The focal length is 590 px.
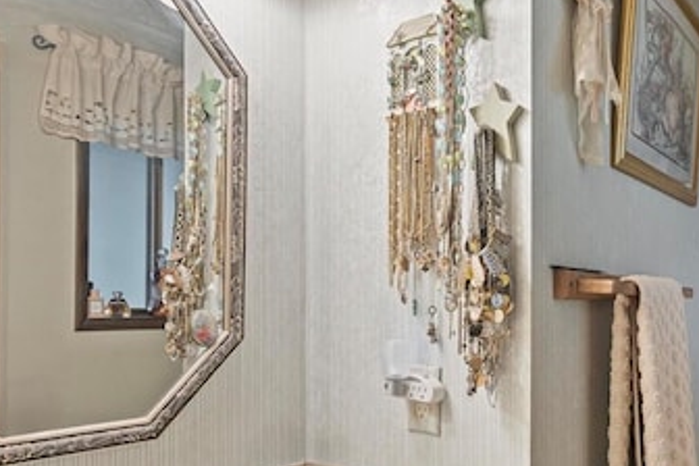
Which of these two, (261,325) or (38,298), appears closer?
(38,298)

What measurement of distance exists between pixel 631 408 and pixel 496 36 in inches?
27.3

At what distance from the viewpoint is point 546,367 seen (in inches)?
36.0

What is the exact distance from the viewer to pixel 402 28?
3.75 ft

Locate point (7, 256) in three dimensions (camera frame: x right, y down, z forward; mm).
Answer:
(-456, 42, 941)

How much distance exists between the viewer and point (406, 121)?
3.64 feet

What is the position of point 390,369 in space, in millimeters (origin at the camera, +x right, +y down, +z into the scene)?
(79, 257, 1099)

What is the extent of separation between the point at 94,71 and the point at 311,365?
635mm

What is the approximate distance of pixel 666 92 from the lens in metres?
1.36

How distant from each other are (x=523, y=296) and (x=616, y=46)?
625 millimetres

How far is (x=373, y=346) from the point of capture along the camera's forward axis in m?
1.14

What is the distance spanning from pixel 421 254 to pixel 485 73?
0.32m

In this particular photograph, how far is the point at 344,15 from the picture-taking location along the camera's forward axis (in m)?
1.27

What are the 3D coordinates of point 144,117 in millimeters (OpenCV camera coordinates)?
(-318, -180, 1094)

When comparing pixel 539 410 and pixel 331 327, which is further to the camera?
pixel 331 327

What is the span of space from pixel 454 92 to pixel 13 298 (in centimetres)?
73

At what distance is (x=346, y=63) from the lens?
4.11ft

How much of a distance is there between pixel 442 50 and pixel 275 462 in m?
0.84

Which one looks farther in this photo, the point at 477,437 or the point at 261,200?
the point at 261,200

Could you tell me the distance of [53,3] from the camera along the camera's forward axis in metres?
1.02

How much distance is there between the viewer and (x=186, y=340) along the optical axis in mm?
1099
